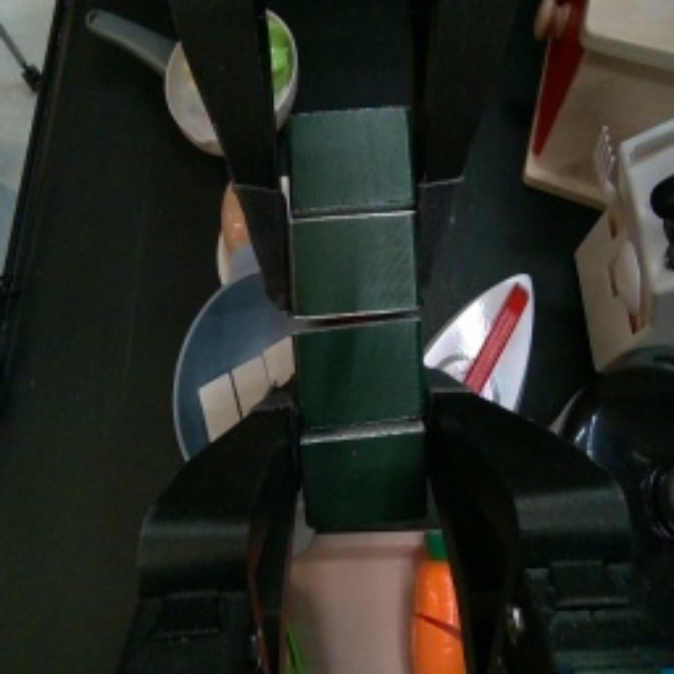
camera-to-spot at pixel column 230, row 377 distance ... 11 inches
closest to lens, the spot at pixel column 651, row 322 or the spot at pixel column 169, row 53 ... The spot at pixel column 651, row 322
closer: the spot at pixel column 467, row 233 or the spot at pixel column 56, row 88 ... The spot at pixel column 467, row 233
